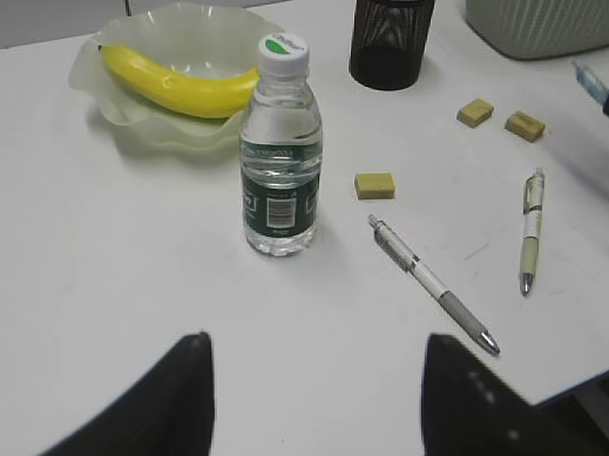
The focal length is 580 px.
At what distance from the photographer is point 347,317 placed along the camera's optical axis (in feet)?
1.373

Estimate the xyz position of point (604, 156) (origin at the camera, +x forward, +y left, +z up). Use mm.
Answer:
(556, -287, 69)

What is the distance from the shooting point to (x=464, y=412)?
93 mm

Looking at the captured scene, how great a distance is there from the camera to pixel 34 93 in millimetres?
588

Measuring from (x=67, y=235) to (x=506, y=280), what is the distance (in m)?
0.346

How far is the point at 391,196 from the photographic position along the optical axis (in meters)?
0.503

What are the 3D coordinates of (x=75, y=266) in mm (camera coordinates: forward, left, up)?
(439, 173, -29)

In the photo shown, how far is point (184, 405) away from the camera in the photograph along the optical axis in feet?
0.319

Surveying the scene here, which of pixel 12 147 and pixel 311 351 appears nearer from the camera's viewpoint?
pixel 311 351

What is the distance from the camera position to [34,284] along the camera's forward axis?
426 mm

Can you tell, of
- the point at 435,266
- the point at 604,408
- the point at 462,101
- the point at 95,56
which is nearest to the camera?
the point at 435,266

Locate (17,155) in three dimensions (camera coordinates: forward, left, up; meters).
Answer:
(0.522, 0.258, 0.066)

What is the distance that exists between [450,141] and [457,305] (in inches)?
7.93

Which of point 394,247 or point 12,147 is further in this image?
point 12,147

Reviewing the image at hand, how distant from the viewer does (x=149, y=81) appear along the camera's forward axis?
21.62 inches

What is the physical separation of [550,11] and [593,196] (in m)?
0.223

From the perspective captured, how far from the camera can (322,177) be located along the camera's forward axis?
1.703 ft

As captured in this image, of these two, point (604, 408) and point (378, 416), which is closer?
point (378, 416)

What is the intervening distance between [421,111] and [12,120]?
1.321ft

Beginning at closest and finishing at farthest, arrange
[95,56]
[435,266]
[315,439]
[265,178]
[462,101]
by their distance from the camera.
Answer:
[315,439], [265,178], [435,266], [95,56], [462,101]

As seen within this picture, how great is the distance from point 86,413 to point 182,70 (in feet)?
1.256

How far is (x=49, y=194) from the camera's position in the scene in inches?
19.31

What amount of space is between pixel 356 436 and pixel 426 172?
26.0cm
